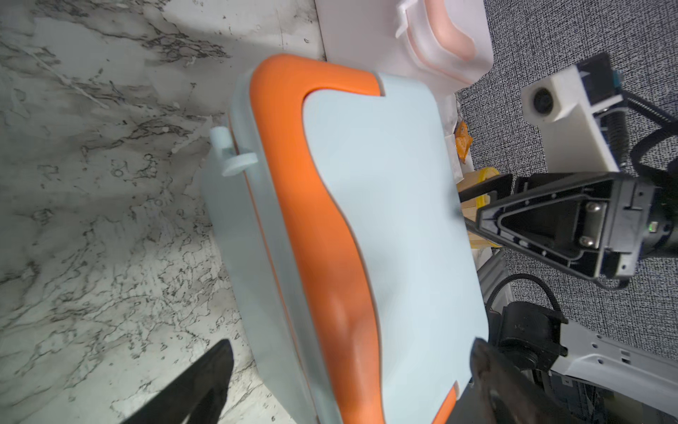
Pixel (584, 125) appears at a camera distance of 6 in.
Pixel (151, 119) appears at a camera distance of 7 in.
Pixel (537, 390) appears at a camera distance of 3 in.
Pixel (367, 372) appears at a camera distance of 4 in.
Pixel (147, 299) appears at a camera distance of 7 in.
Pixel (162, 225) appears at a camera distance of 7 in.
